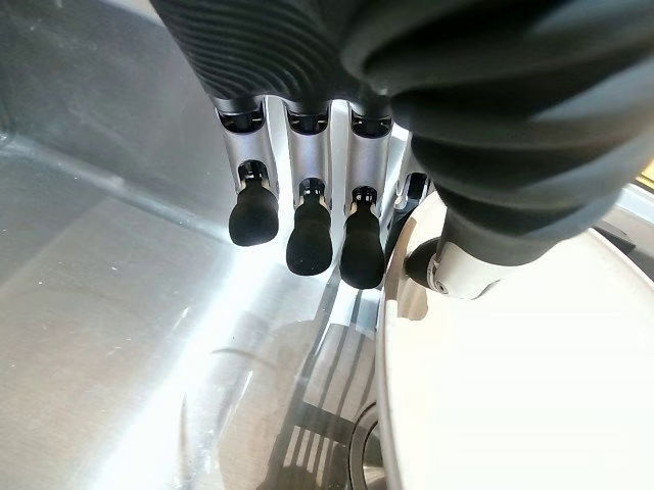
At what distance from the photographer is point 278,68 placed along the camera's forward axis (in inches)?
2.92

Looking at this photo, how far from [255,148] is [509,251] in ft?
0.34

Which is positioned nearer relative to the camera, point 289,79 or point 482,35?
point 482,35

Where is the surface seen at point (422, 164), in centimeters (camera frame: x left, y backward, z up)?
(-1.9, -6.7, 2.1)

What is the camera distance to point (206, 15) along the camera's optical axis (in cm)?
6.5

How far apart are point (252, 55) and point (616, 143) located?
7.0cm

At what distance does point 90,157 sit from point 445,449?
442 mm

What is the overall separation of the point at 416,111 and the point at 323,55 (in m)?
0.03

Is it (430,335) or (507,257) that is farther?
(430,335)

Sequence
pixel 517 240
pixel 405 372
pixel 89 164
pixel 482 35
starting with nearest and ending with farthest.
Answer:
pixel 482 35 < pixel 517 240 < pixel 405 372 < pixel 89 164

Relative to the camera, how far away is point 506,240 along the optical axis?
0.221ft

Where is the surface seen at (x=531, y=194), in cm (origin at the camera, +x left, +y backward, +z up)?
(-3.2, -5.2, 1.1)

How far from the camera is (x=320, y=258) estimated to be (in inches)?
4.85

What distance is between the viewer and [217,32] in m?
0.07

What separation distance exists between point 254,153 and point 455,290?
0.09 m

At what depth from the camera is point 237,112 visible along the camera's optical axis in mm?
105

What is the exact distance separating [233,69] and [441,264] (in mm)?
76

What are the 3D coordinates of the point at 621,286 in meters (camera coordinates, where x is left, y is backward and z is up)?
(-0.170, -0.188, -0.014)

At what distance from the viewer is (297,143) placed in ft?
0.43

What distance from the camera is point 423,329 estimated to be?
13.7cm

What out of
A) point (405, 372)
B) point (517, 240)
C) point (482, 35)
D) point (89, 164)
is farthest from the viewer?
point (89, 164)

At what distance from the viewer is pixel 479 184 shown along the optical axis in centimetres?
5.7
